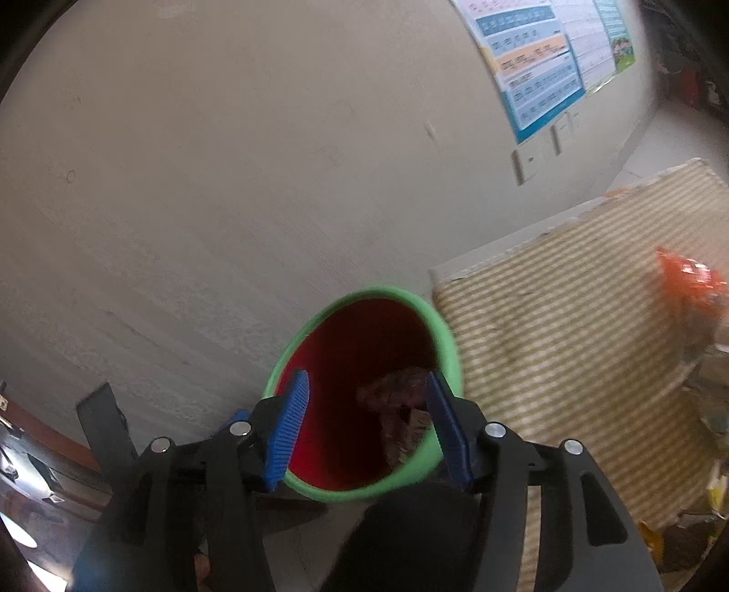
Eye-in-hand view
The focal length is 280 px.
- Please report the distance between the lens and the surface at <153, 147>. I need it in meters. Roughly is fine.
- 0.24m
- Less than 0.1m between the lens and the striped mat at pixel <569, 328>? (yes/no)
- no
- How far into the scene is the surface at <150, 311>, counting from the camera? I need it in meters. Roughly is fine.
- 0.37m
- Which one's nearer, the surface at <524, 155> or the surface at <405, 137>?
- the surface at <405, 137>
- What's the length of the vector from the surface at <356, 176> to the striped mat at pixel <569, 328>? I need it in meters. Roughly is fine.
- 0.35m
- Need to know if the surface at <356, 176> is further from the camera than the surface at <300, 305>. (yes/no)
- no
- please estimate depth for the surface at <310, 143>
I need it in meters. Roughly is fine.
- 0.33m
